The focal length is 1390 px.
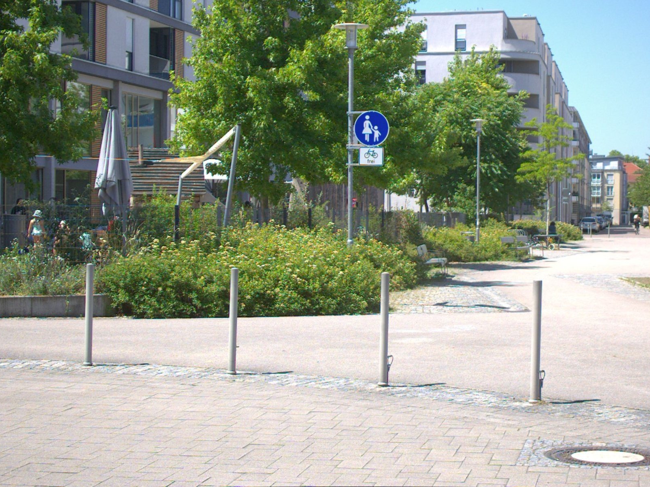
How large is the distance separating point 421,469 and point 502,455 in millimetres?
718

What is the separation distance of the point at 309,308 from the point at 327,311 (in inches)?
12.4

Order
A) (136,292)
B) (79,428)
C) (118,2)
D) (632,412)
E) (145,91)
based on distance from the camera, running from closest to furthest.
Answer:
(79,428)
(632,412)
(136,292)
(118,2)
(145,91)

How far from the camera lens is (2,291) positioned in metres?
18.9

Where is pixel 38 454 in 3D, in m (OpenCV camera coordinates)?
(-1.80, 1.32, 8.80)

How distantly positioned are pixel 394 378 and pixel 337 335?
457 cm

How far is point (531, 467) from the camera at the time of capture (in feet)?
27.4

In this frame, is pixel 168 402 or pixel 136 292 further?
pixel 136 292

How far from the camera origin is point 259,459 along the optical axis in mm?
8524

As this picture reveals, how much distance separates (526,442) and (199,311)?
1112 centimetres

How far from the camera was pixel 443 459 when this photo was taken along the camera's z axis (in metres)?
8.68

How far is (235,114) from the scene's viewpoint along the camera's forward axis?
3095cm

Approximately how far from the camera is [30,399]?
36.5 ft

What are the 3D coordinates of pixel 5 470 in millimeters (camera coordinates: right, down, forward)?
(-1920, 1355, 8391)

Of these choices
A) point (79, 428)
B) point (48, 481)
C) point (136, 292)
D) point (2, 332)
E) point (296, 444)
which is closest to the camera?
point (48, 481)

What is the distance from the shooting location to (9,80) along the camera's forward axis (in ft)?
68.5

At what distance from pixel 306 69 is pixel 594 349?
15087mm

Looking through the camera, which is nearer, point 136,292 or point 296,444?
point 296,444

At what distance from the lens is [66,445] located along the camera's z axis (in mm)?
9043

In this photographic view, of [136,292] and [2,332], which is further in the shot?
[136,292]

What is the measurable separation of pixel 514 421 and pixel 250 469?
269 centimetres

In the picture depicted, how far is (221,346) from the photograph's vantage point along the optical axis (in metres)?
14.9

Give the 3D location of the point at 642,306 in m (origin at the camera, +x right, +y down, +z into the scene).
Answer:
(5.42, 1.07, 23.69)
